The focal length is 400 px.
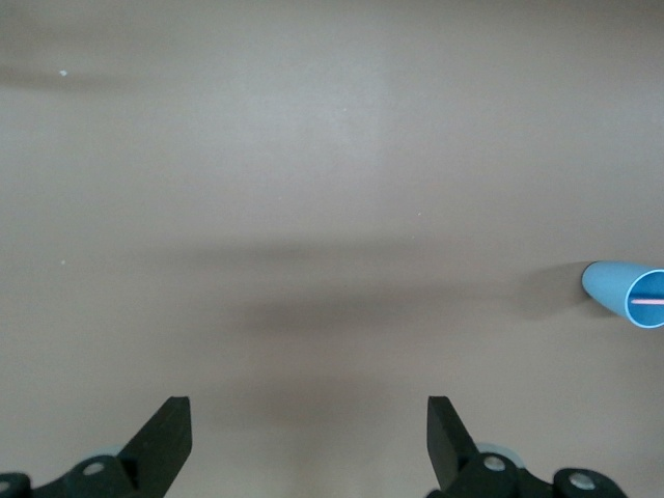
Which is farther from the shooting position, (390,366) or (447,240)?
(390,366)

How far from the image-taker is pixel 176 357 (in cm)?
59.3

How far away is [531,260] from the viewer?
594 millimetres

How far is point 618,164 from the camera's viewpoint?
570 millimetres

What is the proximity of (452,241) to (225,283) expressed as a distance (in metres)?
0.332

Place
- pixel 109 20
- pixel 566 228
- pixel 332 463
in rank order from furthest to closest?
pixel 332 463, pixel 566 228, pixel 109 20

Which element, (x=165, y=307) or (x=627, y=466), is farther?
(x=627, y=466)

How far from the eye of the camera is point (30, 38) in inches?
19.39

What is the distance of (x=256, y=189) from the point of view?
0.547m

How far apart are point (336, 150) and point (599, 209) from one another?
1.289 feet

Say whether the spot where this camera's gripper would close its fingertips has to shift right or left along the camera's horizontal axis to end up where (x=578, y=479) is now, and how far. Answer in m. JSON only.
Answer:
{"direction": "right", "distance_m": 0.068}

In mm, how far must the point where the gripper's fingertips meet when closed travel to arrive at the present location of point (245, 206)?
422

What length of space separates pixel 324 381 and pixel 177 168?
14.72 inches

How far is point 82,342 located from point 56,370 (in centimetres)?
6.1

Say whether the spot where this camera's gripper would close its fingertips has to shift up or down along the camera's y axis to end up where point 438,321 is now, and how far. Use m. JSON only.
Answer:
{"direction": "down", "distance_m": 0.040}

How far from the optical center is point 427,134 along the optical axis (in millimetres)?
544

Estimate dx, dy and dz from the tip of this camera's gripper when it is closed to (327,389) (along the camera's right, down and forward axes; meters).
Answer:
(-0.002, 0.148, 0.456)

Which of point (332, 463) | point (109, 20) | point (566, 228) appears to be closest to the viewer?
point (109, 20)

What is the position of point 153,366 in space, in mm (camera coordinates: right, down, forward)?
(-271, 168, 594)

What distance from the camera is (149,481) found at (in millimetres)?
119

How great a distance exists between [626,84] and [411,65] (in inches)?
11.79

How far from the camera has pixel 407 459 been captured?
25.86 inches

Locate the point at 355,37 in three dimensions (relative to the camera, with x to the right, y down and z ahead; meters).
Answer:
(0.026, -0.276, 0.512)

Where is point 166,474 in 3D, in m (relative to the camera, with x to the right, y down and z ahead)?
(-0.054, 0.071, 0.128)

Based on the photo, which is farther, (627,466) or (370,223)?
(627,466)

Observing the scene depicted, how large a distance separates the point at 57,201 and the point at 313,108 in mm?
365

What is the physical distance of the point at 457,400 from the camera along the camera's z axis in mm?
638
